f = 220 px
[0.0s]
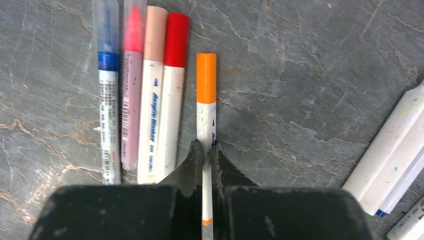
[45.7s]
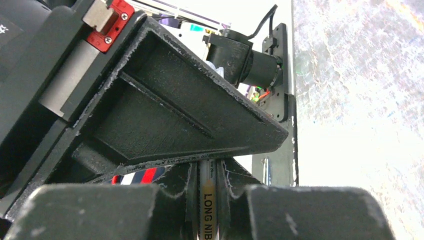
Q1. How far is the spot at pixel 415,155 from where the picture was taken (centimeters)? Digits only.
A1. 18.6

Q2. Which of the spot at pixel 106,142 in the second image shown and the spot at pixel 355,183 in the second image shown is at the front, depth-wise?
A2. spot at pixel 106,142 in the second image shown

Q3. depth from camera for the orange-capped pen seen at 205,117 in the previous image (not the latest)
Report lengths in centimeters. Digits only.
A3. 13.7

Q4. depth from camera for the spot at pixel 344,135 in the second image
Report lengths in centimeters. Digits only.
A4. 25.2

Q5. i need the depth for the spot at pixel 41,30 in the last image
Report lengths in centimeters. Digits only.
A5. 7.2

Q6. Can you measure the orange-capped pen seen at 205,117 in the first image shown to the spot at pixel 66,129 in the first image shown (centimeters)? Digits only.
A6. 10.3

